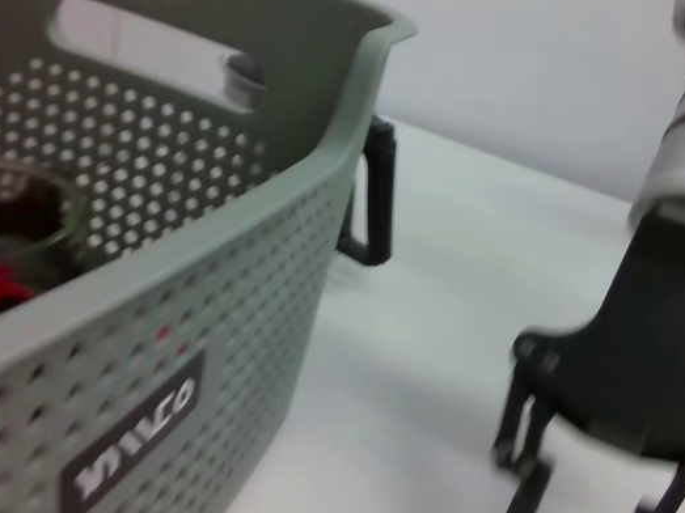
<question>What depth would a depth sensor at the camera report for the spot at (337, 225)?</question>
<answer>Estimated at 31.2 cm.</answer>
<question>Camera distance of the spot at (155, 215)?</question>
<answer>About 39.3 cm from the camera.</answer>
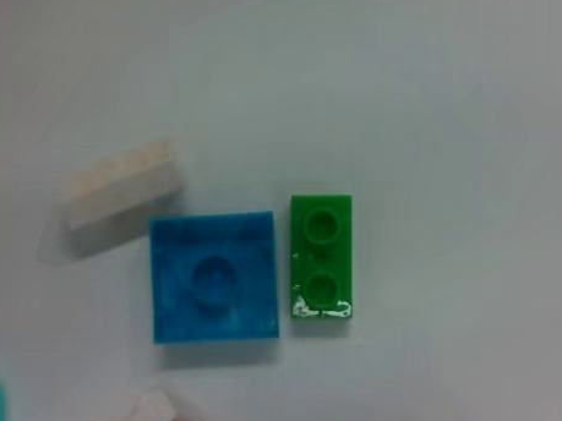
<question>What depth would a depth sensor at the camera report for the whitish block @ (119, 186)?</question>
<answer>Estimated at 18.4 cm.</answer>
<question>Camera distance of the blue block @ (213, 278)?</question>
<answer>About 19.0 cm from the camera.</answer>
